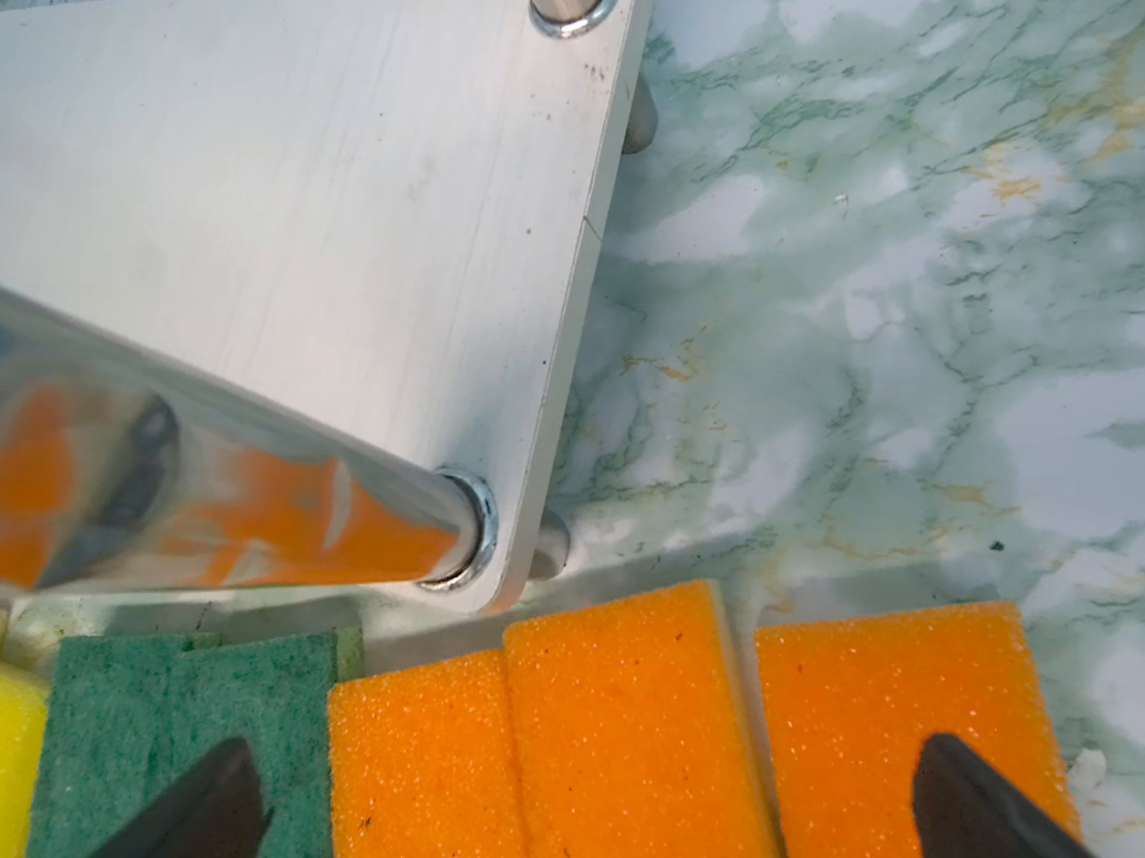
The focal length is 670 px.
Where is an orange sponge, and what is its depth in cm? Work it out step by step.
Position in the image: (654, 845)
Edges: (530, 838), (762, 790)
Size in the image = √((762 − 530)² + (838 − 790)²) = 237 px
Real size ≈ 6.9 cm
Distance from the camera = focal length × real size ÷ size in the image = 670 × 6.9 ÷ 237 = 19.5 cm
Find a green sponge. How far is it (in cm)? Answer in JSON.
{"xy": [152, 698], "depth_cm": 25.8}
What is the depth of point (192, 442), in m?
0.10
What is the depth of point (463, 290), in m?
0.20
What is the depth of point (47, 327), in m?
0.08
